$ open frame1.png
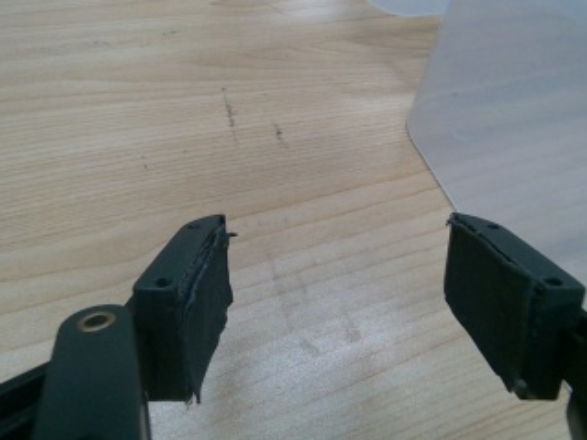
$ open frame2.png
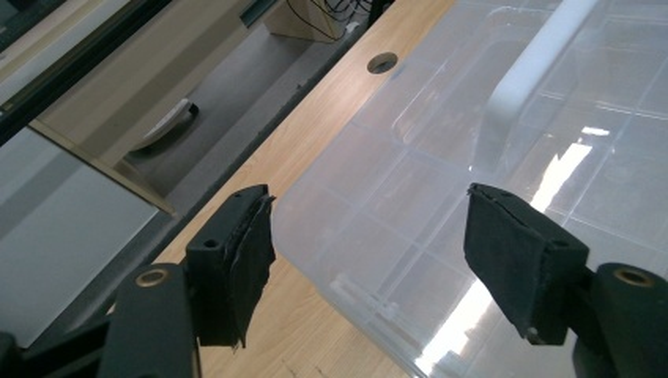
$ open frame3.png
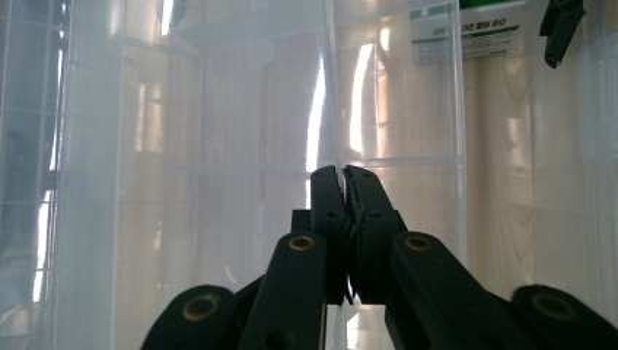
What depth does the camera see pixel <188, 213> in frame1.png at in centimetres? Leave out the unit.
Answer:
20
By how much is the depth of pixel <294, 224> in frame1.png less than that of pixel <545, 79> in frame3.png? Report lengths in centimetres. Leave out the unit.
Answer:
7
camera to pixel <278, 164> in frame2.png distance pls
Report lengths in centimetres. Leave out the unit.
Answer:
49
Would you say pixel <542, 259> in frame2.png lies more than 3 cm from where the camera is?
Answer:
yes
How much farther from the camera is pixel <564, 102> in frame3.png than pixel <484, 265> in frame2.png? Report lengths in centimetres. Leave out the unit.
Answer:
15
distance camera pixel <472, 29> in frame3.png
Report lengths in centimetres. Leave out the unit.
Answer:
22
